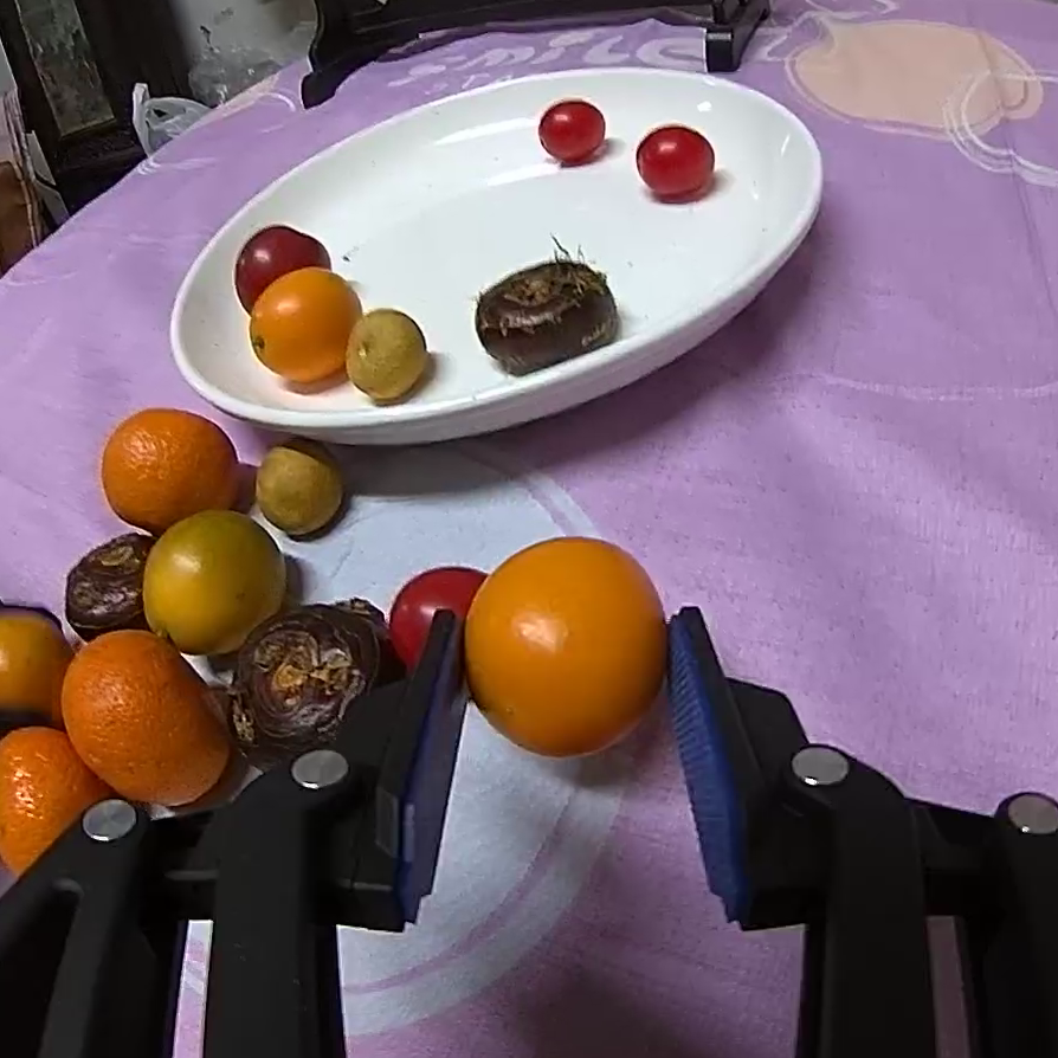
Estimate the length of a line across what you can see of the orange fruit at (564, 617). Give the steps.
Real size ≈ 3.7 cm
Edges: (564, 537), (564, 757)
Size in pixels = 757 - 537 = 220 px
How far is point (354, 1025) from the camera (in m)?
0.108
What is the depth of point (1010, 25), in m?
0.364
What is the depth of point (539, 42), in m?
0.481
